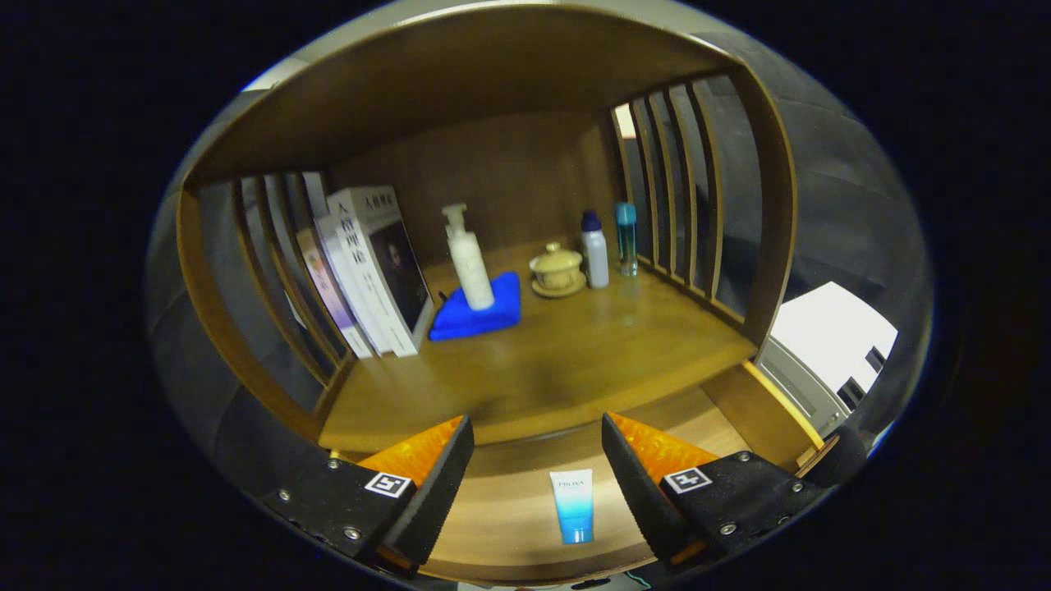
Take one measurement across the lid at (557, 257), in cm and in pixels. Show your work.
True size ≈ 7.6 cm
Edges: (534, 257), (582, 257)
Apparent size = 582 - 534 = 48 px
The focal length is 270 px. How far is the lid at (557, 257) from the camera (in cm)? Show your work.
Distance from the camera = focal length × true size / apparent size = 270 × 7.6 / 48 = 42.8 cm
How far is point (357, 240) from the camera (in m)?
0.257
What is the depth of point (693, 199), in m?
0.281
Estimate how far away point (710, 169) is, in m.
0.220
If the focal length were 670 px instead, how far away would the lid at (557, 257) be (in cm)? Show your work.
Distance from the camera = focal length × true size / apparent size = 670 × 7.6 / 48 = 106.1 cm
